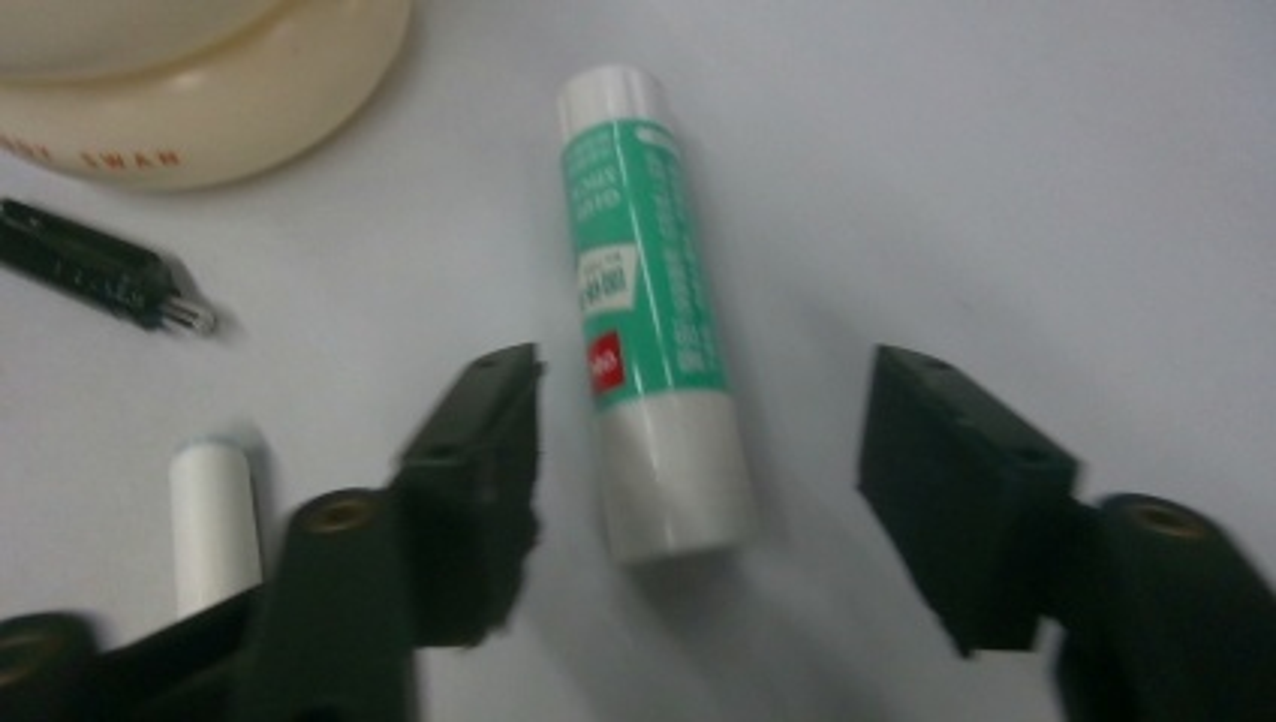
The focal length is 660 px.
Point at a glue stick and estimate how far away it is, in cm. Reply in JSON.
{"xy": [648, 302], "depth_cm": 11.5}
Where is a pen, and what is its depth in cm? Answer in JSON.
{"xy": [97, 272], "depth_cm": 13.4}
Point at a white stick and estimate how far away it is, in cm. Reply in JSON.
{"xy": [212, 521], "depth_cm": 11.7}
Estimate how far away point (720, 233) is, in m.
0.148
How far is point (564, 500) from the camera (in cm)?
12.8
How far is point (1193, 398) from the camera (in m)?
0.136
